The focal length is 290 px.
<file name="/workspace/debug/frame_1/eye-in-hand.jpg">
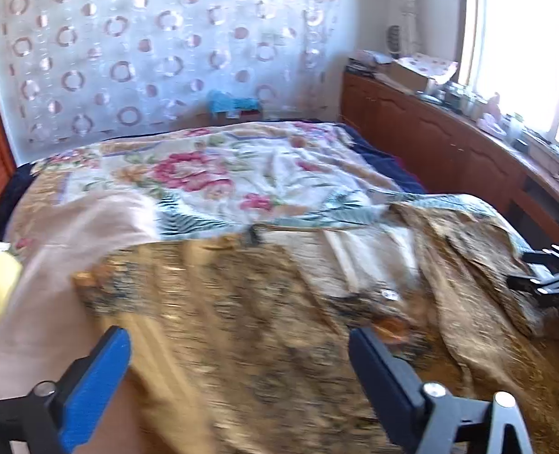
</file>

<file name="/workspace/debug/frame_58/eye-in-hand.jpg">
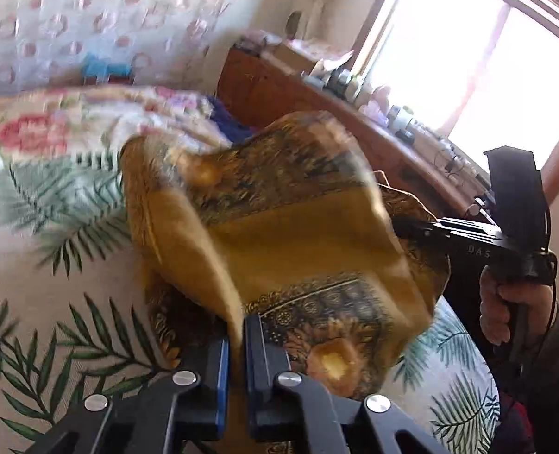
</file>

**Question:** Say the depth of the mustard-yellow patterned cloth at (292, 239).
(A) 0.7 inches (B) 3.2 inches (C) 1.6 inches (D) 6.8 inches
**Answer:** (D)

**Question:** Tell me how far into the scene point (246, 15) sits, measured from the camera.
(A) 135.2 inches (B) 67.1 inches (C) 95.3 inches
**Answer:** (B)

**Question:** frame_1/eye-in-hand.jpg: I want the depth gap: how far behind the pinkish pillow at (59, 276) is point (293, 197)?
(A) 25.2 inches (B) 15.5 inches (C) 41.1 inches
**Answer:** (A)

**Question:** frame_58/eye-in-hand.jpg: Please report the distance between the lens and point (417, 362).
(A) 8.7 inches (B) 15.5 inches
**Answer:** (A)

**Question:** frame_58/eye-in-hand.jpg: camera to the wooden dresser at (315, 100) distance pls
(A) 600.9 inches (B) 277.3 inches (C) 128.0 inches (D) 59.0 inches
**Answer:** (D)

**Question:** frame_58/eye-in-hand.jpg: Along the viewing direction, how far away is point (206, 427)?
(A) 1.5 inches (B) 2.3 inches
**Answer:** (B)

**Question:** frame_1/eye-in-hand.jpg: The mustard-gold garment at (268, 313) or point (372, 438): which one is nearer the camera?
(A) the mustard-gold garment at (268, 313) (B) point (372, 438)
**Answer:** (B)

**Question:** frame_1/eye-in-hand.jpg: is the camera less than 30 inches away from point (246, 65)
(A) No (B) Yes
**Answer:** (A)

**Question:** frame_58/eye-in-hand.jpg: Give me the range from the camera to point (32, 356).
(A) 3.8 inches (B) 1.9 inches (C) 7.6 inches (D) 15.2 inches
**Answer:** (A)

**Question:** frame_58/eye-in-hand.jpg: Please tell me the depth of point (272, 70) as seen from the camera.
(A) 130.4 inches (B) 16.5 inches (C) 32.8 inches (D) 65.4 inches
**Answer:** (D)

